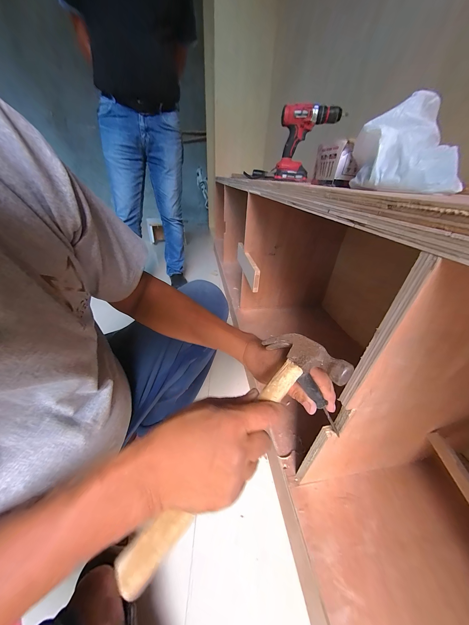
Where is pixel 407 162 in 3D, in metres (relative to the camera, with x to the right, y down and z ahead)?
(0.231, -0.200, 0.269)

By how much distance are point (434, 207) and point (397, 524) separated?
57.3 centimetres

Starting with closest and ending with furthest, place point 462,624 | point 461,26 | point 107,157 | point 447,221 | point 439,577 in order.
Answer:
point 447,221 < point 462,624 < point 439,577 < point 461,26 < point 107,157

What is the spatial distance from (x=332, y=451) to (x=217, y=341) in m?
0.287

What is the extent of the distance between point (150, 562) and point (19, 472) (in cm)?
15.5

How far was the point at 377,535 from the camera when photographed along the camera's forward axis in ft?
1.262

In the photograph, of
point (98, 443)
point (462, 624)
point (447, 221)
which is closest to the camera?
point (447, 221)

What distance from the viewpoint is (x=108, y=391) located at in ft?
0.923

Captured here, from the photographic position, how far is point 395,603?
0.323m

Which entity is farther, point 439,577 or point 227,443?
point 439,577

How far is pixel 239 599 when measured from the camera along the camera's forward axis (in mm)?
388

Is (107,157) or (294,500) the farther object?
(107,157)

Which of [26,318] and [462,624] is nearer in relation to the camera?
[26,318]

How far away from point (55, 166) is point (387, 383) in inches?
17.37

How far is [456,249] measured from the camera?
6.02 inches

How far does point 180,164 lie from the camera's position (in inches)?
42.72

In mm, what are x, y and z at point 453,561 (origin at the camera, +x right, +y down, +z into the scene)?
(381, 434, 352)

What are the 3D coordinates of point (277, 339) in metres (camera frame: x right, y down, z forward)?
(0.057, 0.035, 0.266)

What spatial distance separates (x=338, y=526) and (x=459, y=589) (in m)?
0.179

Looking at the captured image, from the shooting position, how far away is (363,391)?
263 millimetres

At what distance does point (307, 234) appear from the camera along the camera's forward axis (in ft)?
2.552

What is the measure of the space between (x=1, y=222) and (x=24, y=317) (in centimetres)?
7.9

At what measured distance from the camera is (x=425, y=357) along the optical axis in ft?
0.784
